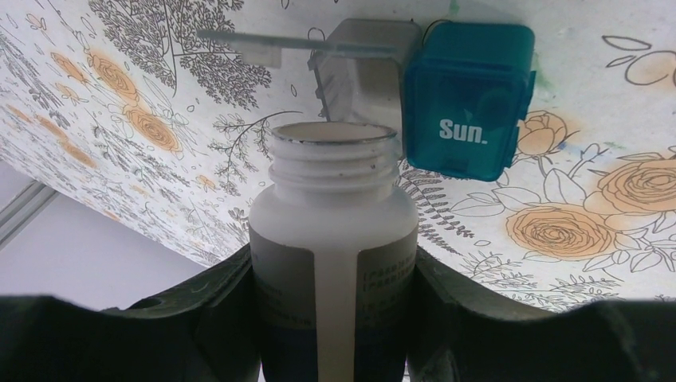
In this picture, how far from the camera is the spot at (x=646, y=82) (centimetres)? Roughly 8.6 centimetres from the viewpoint.
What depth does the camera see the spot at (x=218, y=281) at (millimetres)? Its depth is about 88 millimetres.
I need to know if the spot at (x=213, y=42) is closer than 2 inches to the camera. No
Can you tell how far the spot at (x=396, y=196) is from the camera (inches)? 3.6 inches or so.
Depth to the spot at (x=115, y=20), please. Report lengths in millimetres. Estimated at 150 millimetres.
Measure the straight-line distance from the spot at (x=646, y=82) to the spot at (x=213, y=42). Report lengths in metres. Approximately 0.142 metres.
